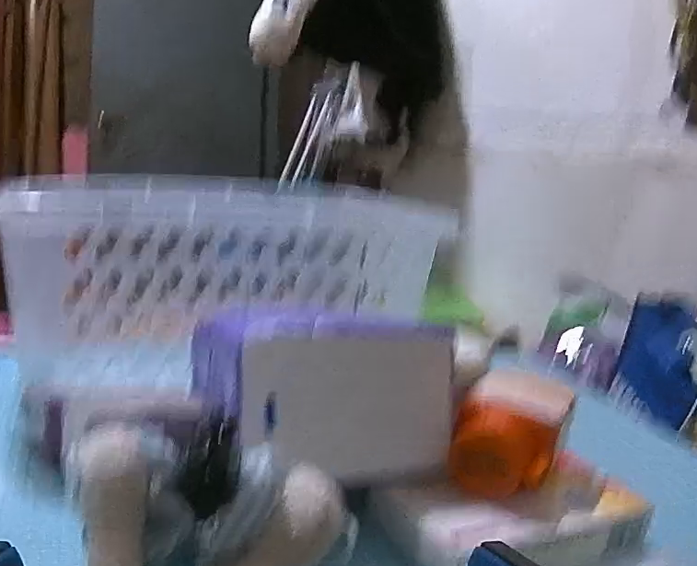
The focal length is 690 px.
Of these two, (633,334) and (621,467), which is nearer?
(621,467)

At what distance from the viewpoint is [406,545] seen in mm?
267

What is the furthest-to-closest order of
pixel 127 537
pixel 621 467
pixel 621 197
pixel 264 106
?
pixel 264 106
pixel 621 197
pixel 621 467
pixel 127 537

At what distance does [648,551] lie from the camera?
28.5cm

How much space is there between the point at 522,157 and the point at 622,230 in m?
0.32

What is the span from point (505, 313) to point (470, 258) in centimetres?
16.9

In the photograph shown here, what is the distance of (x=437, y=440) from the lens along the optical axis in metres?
0.29

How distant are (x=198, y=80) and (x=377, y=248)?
2.62m

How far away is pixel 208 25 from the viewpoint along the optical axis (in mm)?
2773

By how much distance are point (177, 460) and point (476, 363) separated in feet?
0.58

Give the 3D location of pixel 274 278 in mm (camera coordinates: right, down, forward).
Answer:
(-41, -3, 384)

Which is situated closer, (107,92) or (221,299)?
(221,299)

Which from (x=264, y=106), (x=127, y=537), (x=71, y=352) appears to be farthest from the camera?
(x=264, y=106)

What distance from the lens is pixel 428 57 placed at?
155.9cm

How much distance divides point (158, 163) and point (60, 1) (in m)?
0.87

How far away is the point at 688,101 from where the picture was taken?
70.0 cm

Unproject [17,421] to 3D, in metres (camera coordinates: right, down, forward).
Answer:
(-0.189, 0.076, 0.356)

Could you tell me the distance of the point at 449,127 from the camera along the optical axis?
5.197 ft

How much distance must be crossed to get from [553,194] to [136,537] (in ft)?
3.89

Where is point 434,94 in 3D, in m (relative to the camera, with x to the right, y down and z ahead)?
(0.211, -0.452, 1.596)

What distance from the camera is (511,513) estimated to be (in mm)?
269

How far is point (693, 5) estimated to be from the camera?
24.15 inches

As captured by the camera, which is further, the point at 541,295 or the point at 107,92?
the point at 107,92
